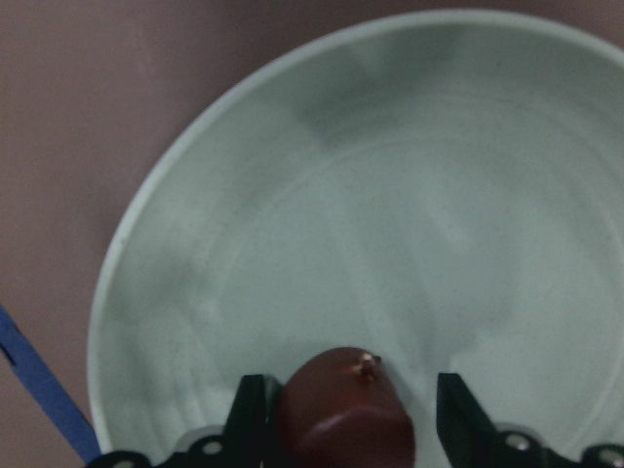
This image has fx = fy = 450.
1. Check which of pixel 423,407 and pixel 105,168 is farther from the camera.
The more distant is pixel 423,407.
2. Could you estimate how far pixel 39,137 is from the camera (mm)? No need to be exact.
The depth is 129 mm.
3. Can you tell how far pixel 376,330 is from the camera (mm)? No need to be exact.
149 mm, roughly.
